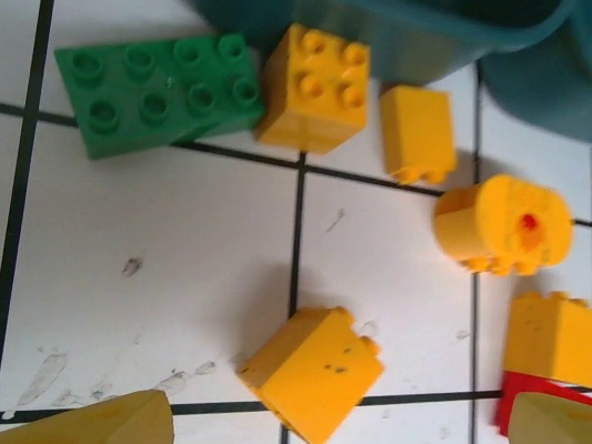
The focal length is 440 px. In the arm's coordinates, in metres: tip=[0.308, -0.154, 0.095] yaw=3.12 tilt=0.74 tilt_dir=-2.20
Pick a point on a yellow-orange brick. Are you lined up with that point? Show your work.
Yellow-orange brick: at (315, 73)
Spot straight below the gripper: (253, 374)
Gap right in the image ≈ 0.015 m
Gap up in the image ≈ 0.104 m
Image right, in the arm's axes = (cos(yaw), sin(yaw)) = (cos(3.12), sin(3.12)) = (-1.000, 0.022)
Image up, in the arm's axes = (-sin(yaw), cos(yaw)) = (-0.022, -1.000)
Move = gap right · image right + gap up · image up = 0.015 · (-1.000, 0.022) + 0.104 · (-0.022, -1.000) = (-0.017, -0.104) m
New position = tip + move = (0.308, -0.154) + (-0.017, -0.104) = (0.291, -0.258) m
Length of the move = √((-0.017)² + (-0.104)²) = 0.105 m
Lined up (within 0.02 m)? 0.105 ≥ 0.02, so no
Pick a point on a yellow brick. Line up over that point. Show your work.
Yellow brick: at (315, 367)
Spot straight below the gripper: (253, 374)
Gap right in the image ≈ 0.020 m
Gap up in the image ≈ 0.001 m
Image right, in the arm's axes = (cos(yaw), sin(yaw)) = (cos(3.12), sin(3.12)) = (-1.000, 0.022)
Image up, in the arm's axes = (-sin(yaw), cos(yaw)) = (-0.022, -1.000)
Move = gap right · image right + gap up · image up = 0.020 · (-1.000, 0.022) + 0.001 · (-0.022, -1.000) = (-0.020, -0.001) m
New position = tip + move = (0.308, -0.154) + (-0.020, -0.001) = (0.288, -0.155) m
Length of the move = √((-0.020)² + (-0.001)²) = 0.02002 m
Already lined up (within 0.02 m)? 0.02002 ≥ 0.02, so no
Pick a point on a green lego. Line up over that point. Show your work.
Green lego: at (144, 94)
Spot straight below the gripper: (253, 374)
Gap right in the image ≈ -0.039 m
Gap up in the image ≈ 0.091 m
Image right, in the arm's axes = (cos(yaw), sin(yaw)) = (cos(3.12), sin(3.12)) = (-1.000, 0.022)
Image up, in the arm's axes = (-sin(yaw), cos(yaw)) = (-0.022, -1.000)
Move = gap right · image right + gap up · image up = -0.039 · (-1.000, 0.022) + 0.091 · (-0.022, -1.000) = (0.037, -0.092) m
New position = tip + move = (0.308, -0.154) + (0.037, -0.092) = (0.345, -0.246) m
Length of the move = √(0.037² + (-0.092)²) = 0.099 m
Already lined up (within 0.02 m)? 0.099 ≥ 0.02, so no
